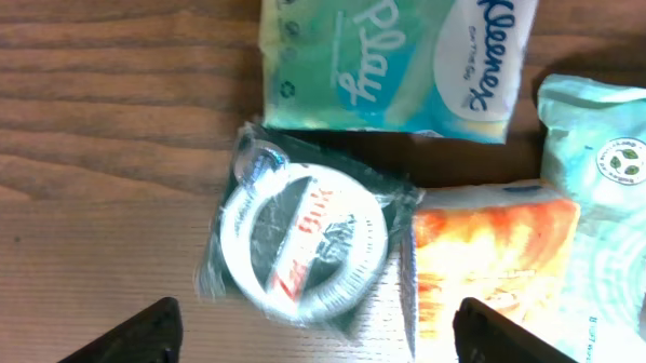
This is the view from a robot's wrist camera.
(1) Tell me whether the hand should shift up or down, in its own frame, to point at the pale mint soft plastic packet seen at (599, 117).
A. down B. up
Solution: B
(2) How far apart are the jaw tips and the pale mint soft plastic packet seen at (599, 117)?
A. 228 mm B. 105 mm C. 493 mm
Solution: B
